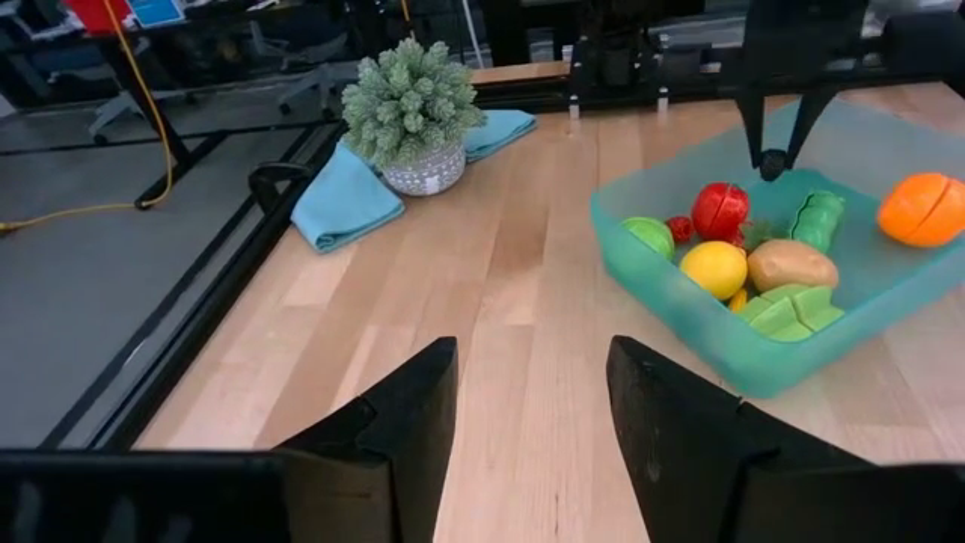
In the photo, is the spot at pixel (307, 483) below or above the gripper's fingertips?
The spot at pixel (307, 483) appears below the gripper's fingertips in the photo.
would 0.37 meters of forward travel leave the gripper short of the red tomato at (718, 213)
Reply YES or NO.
NO
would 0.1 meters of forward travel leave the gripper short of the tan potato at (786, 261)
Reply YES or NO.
YES
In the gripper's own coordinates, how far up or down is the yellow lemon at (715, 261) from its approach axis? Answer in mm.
Move 51 millimeters down.
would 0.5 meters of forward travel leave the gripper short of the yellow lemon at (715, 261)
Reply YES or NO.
NO
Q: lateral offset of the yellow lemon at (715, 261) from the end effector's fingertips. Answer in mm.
That's 149 millimeters right.
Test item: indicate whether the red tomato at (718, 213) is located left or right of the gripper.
Looks like right.
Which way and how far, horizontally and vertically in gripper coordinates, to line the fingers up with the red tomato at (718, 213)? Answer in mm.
The alignment correction needed for the red tomato at (718, 213) in the gripper's frame is 175 millimeters right and 30 millimeters down.
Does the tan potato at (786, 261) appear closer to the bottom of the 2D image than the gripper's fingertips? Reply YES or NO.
NO.
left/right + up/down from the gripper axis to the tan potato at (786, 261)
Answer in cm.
Move the gripper 19.6 centimeters right and 4.9 centimeters down.
